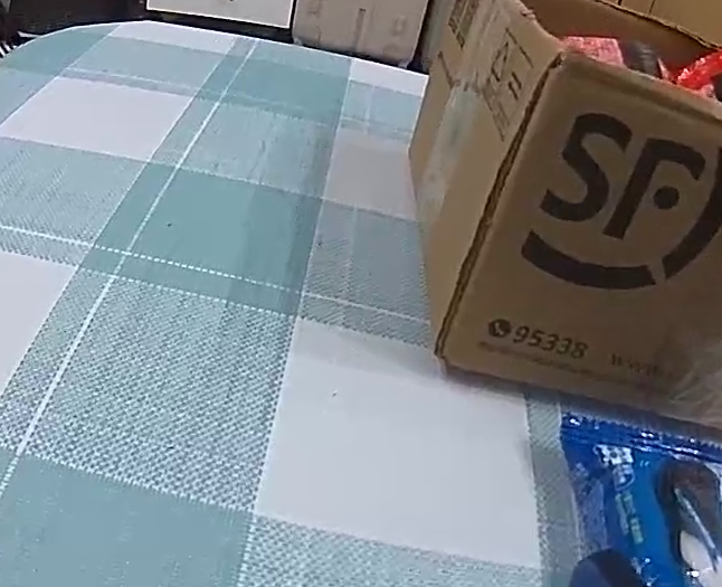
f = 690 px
> camera to pixel column 210, row 474 distance pls
1. 212.9cm
2. 97.3cm
3. 44.5cm
4. 20.3cm
4.
> Checking: how far is pixel column 82, row 457 from my camera right now?
1. 11.7cm
2. 19.5cm
2.
> From this vantage point, how far off is pixel column 6, row 173?
1. 45.5cm
2. 30.2cm
2.
> What's the camera-distance offset of pixel column 222, row 193 beyond pixel column 630, row 151?
1. 13.0cm
2. 52.7cm
3. 26.1cm
1.
> depth from camera for pixel column 138, row 94
1. 39.7cm
2. 82.5cm
3. 171.5cm
1.
> Tell me how far it is between pixel column 406, row 371 and pixel column 138, row 94.
1. 55.7cm
2. 25.6cm
2.
